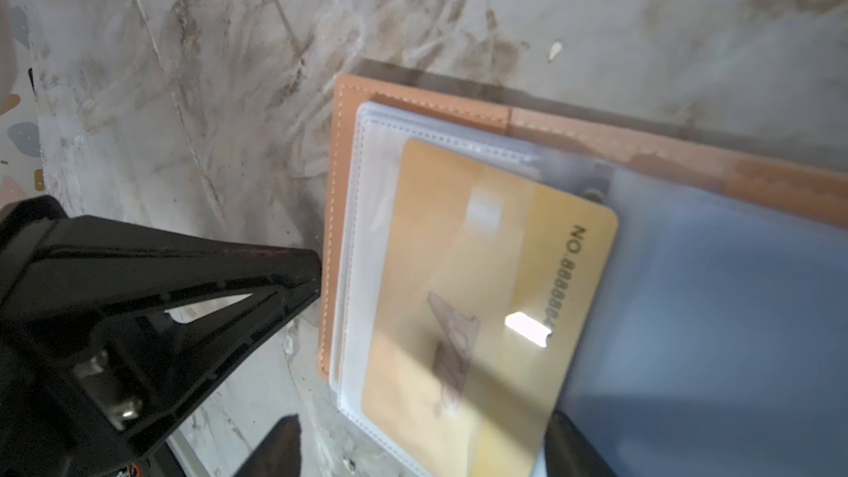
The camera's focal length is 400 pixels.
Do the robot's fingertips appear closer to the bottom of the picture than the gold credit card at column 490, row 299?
Yes.

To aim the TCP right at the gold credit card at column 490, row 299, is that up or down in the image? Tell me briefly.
Up.

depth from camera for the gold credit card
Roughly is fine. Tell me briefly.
About 0.10 metres from the camera.

